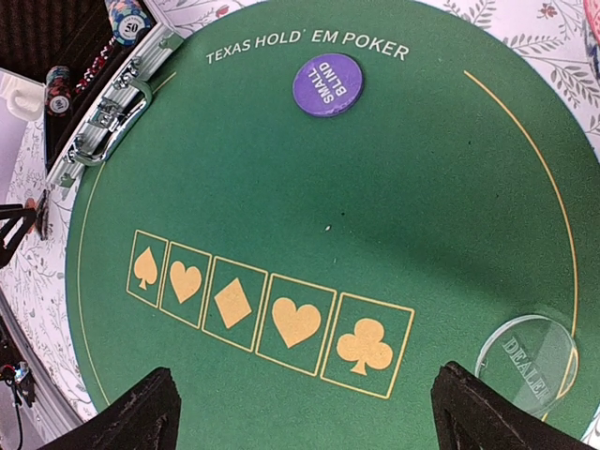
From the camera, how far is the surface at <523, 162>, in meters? 0.146
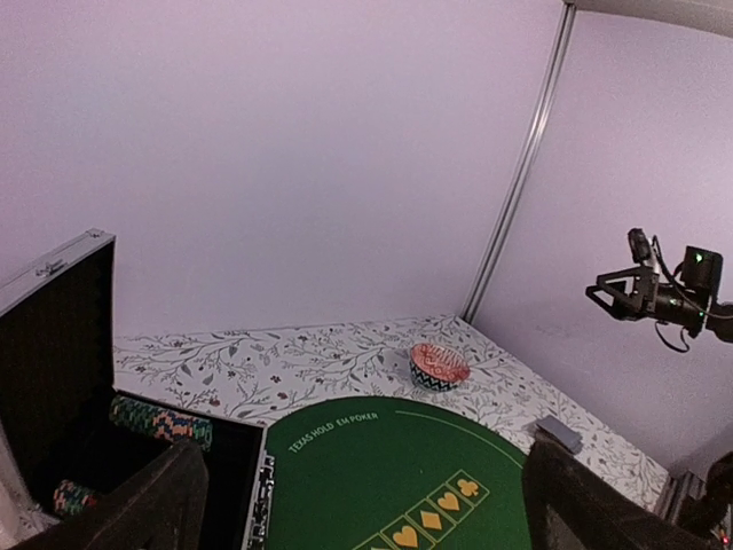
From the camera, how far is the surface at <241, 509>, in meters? 0.315
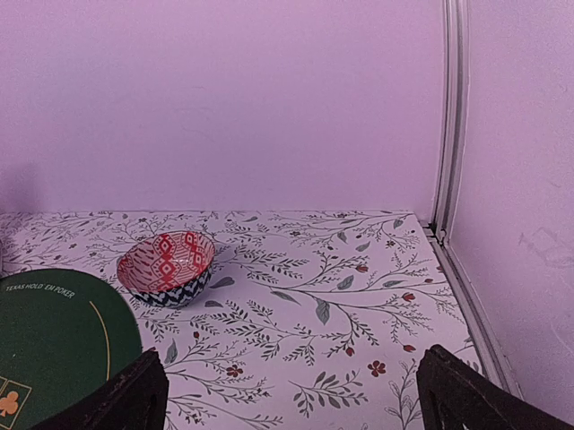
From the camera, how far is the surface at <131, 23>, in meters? 0.411
